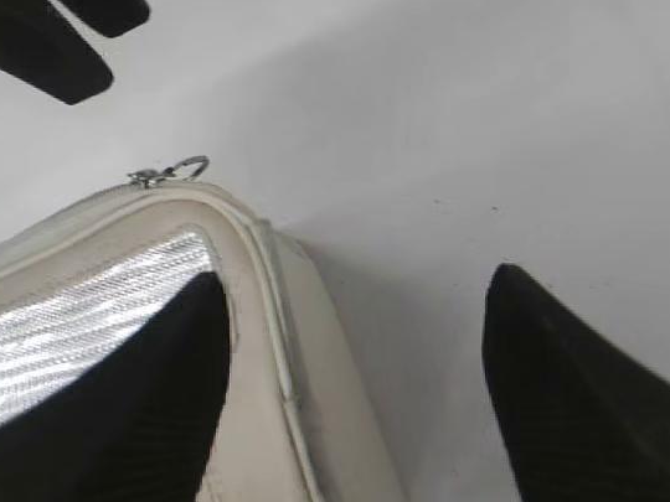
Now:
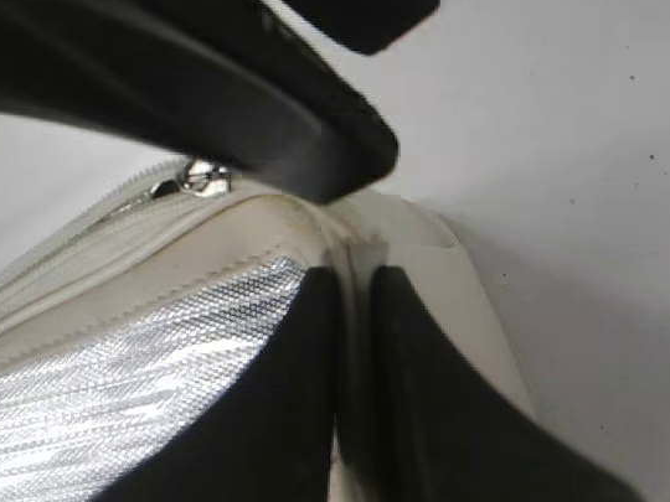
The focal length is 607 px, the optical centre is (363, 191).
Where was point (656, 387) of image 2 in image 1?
[440, 340]
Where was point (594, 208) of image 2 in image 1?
[403, 225]
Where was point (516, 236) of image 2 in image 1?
[353, 244]
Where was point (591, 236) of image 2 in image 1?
[401, 243]
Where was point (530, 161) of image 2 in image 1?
[363, 194]
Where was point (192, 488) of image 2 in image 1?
on the gripper
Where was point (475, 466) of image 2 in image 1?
on the gripper
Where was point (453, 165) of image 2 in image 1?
[311, 195]
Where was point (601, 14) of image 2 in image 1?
[407, 100]
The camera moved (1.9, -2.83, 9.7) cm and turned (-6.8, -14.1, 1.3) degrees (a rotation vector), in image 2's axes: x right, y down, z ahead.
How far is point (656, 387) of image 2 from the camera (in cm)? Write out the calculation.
Same point in image 1: (440, 340)
Lens distortion: small
With the camera's turn undone = (440, 340) rotated by (6.8, 14.1, -1.3) degrees = (599, 269)
Parallax in y = 269 - 387 = -118 px
Pixels from centre = 269 - 191 = 78 px
Depth = (focal length × move down - pixels from centre × move ahead) / parallax = (607 × (-2.83) - 78 × 9.7) / (-118) = (-1717.81 - 756.6) / (-118) = -2474.41 / (-118) = 21.0 cm
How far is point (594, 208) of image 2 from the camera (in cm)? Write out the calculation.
Same point in image 1: (403, 225)
Lens distortion: small
With the camera's turn undone = (403, 225) rotated by (6.8, 14.1, -1.3) degrees = (559, 150)
Parallax in y = 150 - 208 = -58 px
Pixels from centre = 150 - 191 = -41 px
Depth = (focal length × move down - pixels from centre × move ahead) / parallax = (607 × (-2.83) - (-41) × 9.7) / (-58) = (-1717.81 - (-397.7)) / (-58) = -1320.11 / (-58) = 22.8 cm
